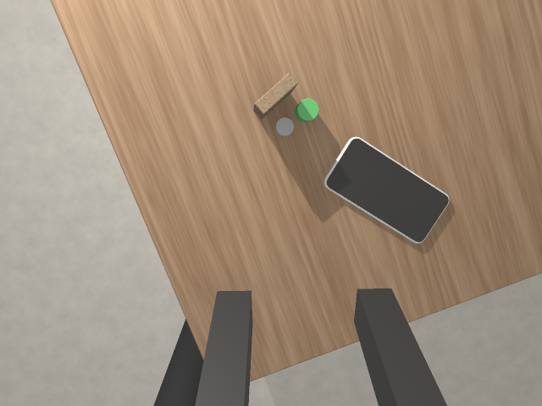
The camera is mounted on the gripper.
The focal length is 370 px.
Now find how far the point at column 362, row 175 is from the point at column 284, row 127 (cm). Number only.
10.5
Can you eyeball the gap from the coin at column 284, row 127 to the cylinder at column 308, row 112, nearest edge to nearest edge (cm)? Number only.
0.6
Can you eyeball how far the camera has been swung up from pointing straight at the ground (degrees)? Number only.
9
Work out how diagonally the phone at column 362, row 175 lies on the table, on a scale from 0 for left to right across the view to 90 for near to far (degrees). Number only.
32
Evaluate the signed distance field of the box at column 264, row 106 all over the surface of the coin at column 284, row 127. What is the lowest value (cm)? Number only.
1.3
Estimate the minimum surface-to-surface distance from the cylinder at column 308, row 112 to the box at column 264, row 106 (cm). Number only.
1.4
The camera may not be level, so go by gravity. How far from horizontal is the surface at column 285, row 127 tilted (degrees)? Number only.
0
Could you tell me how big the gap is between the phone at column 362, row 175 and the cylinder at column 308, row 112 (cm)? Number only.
4.9
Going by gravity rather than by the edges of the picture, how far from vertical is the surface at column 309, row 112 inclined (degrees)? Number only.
90
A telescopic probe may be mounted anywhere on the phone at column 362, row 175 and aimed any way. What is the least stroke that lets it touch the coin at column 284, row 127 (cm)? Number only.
6.0
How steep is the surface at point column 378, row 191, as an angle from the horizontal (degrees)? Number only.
0
